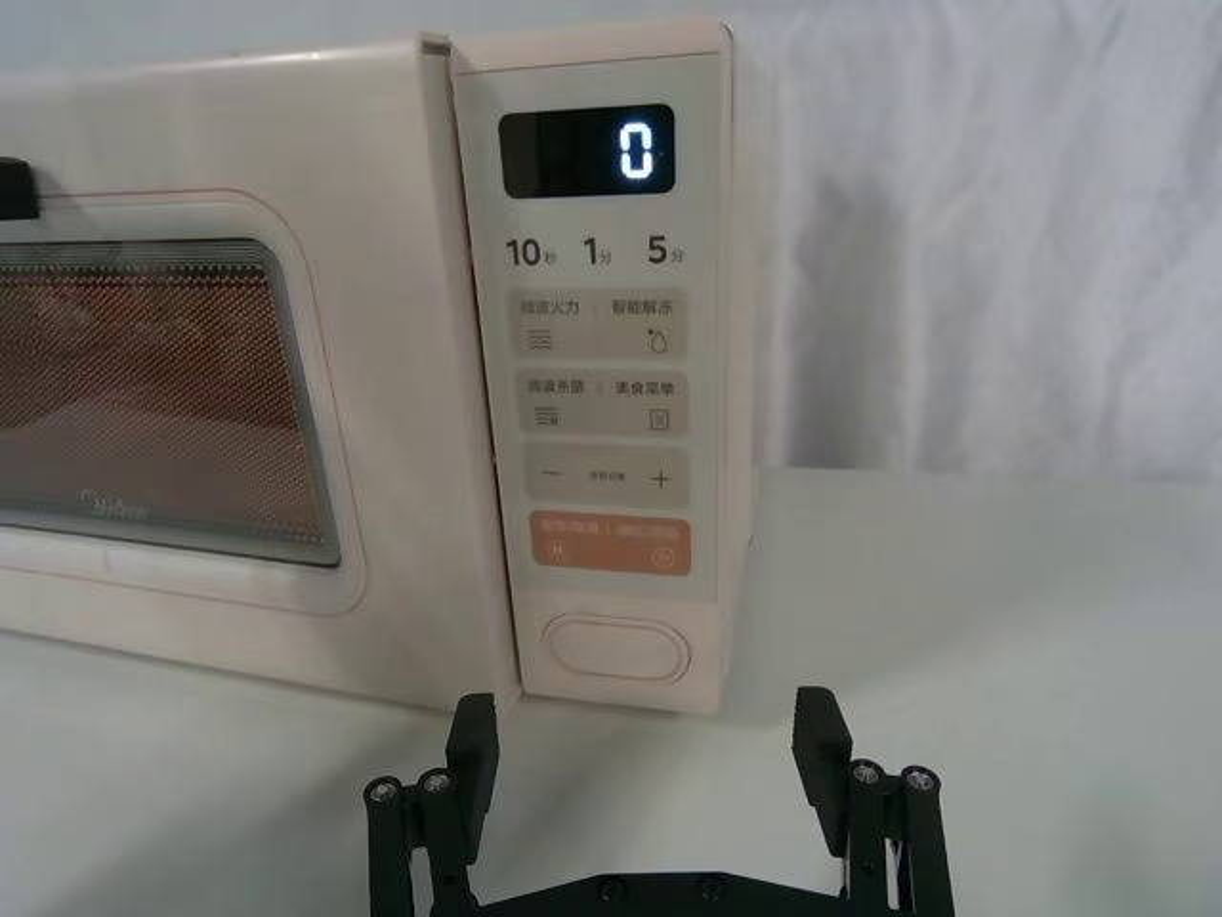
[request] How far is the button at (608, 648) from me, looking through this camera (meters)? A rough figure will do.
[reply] 0.29 meters
